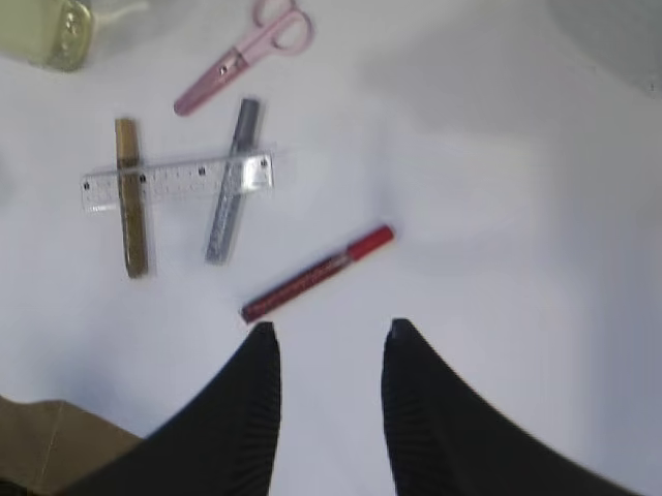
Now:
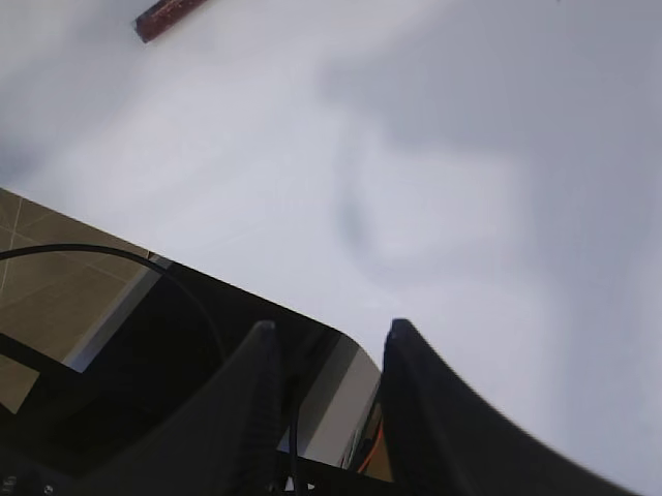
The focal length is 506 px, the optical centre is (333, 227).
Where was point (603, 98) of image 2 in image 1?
[639, 400]
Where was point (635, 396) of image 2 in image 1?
out of view
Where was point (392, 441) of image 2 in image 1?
on the gripper
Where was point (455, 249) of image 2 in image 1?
out of view
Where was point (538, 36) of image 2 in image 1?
[578, 345]
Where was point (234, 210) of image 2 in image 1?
[318, 466]
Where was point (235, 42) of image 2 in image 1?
[321, 329]
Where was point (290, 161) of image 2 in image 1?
[367, 428]
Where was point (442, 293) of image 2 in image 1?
out of view
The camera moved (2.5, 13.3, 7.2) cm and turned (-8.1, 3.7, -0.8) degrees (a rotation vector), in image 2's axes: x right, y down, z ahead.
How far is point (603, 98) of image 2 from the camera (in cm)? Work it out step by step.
In image 1: (639, 400)
Lens distortion: small
Without the rotation = (639, 400) rotated by (8.1, -3.7, 0.8) degrees = (584, 322)
Parallax in y = 322 - 98 = 224 px
Pixels from centre = 322 - 227 = 95 px
Depth = (focal length × move down - pixels from centre × move ahead) / parallax = (506 × 13.3 - 95 × 7.2) / 224 = (6729.8 - 684) / 224 = 6045.8 / 224 = 27.0 cm
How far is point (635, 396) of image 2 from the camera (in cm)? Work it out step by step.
In image 1: out of view, so can't triangulate
Estimated depth ≈ 29.5 cm
